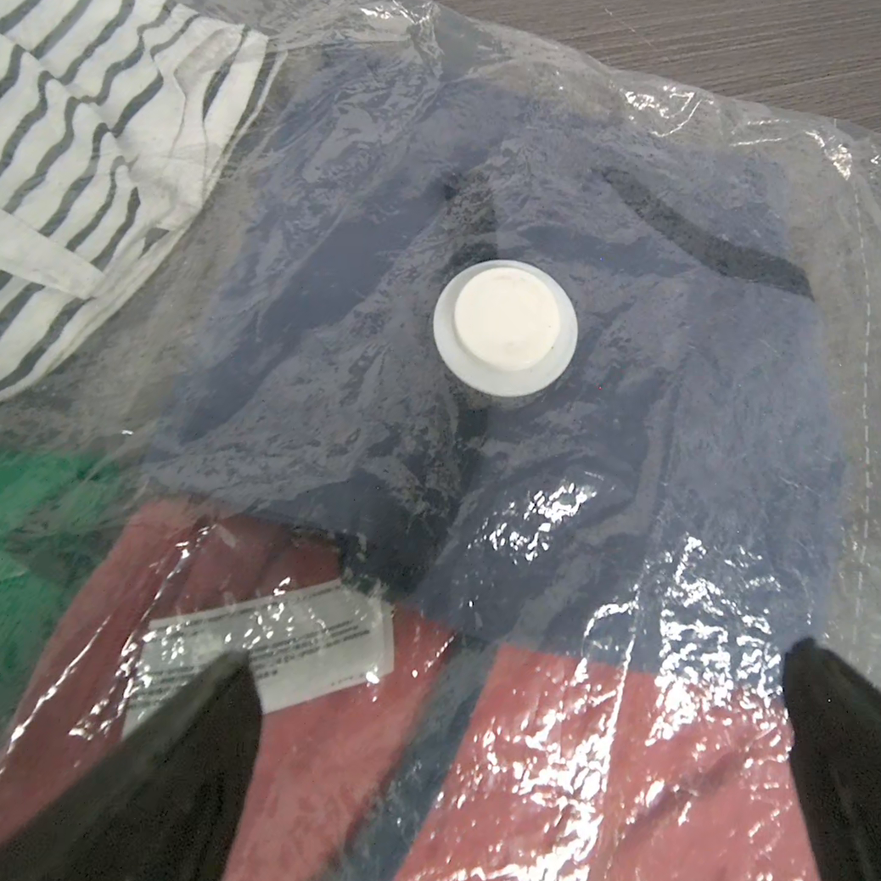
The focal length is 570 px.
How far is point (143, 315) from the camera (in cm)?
23.0
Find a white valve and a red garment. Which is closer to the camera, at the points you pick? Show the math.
White valve: pixel (504, 330), depth ≈ 20.8 cm
Red garment: pixel (608, 764), depth ≈ 18.4 cm
Comparison: 18.4 < 20.8
Closer: red garment
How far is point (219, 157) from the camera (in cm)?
25.7
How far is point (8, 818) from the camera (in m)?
0.164
